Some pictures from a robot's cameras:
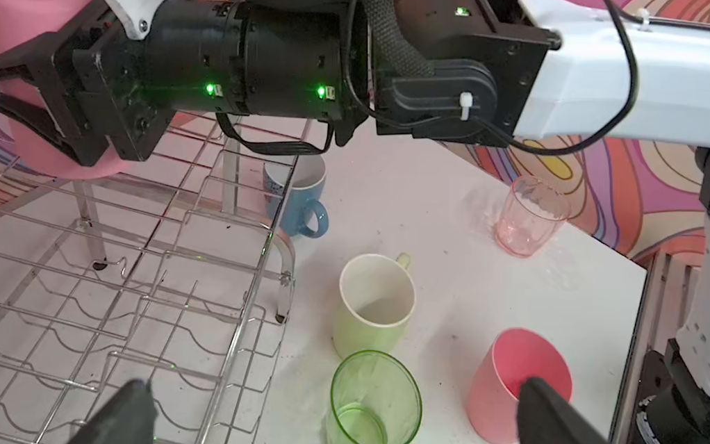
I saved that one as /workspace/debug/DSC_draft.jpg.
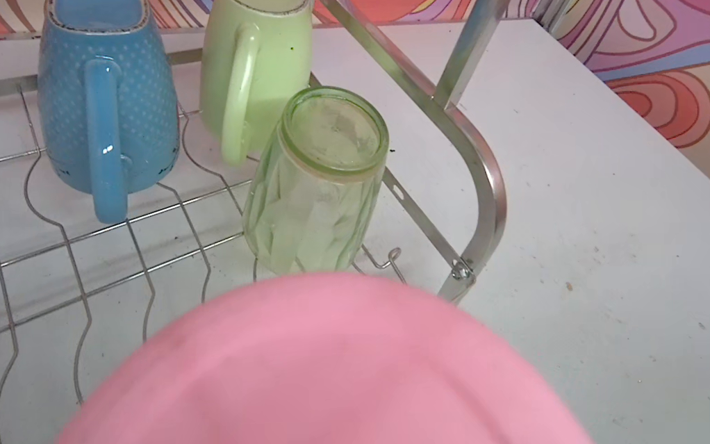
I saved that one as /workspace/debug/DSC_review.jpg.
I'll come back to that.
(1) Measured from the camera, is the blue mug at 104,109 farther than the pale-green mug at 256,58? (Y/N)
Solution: N
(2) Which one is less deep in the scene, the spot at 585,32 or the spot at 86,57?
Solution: the spot at 86,57
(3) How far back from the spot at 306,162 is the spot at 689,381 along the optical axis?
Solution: ~0.170 metres
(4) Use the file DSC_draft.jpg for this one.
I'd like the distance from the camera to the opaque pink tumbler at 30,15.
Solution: ~0.214 metres
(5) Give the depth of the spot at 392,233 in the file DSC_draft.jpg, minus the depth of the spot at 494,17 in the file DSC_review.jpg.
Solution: 0.470 metres
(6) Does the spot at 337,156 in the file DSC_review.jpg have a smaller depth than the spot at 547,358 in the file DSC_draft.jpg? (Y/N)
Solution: Y
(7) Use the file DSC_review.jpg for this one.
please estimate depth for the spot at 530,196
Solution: ~0.487 metres
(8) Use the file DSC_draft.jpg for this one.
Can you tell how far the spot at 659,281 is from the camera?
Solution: ~0.746 metres
